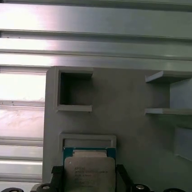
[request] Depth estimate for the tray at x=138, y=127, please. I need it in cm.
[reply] Approx. 19.7 centimetres.
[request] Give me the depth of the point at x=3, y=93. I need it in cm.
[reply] Approx. 19.1 centimetres.
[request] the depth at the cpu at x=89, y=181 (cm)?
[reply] Approx. 14.5 centimetres.
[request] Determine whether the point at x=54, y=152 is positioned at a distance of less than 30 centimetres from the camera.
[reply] Yes.
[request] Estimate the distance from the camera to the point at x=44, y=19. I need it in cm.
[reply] Approx. 19.9 centimetres.
